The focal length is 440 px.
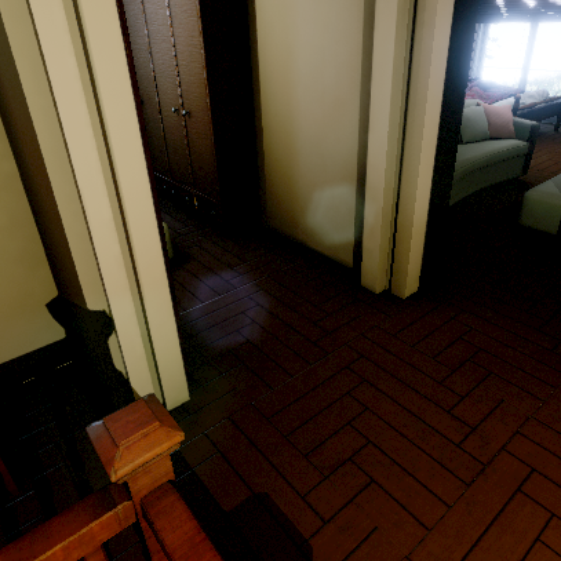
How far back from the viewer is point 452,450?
207cm

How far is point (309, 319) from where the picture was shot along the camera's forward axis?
117 inches

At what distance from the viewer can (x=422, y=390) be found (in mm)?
2388

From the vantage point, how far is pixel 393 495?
6.23 ft

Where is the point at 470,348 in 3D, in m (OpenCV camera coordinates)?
(1.15, 0.40, 2.66)

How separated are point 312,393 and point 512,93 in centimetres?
682

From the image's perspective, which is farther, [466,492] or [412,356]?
[412,356]

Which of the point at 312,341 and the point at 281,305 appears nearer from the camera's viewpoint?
the point at 312,341

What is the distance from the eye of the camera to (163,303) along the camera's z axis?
6.79 ft

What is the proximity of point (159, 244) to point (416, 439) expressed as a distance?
150cm

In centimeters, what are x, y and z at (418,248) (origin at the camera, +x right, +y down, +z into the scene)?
(95, -22, 299)

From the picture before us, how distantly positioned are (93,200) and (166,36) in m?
2.72

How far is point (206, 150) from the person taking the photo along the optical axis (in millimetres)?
3856

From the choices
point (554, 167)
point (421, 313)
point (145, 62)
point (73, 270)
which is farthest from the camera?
point (554, 167)

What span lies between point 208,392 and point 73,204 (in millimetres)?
1247

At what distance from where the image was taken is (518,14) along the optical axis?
7.31m

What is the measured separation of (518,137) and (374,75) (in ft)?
11.1

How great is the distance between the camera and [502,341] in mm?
2703

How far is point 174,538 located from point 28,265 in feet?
6.38

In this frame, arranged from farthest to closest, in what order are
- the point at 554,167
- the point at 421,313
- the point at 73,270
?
the point at 554,167
the point at 421,313
the point at 73,270

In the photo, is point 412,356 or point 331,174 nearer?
point 412,356

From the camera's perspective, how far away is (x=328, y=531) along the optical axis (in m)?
1.79

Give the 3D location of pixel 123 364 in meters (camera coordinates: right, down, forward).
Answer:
(-0.73, 0.39, 2.11)
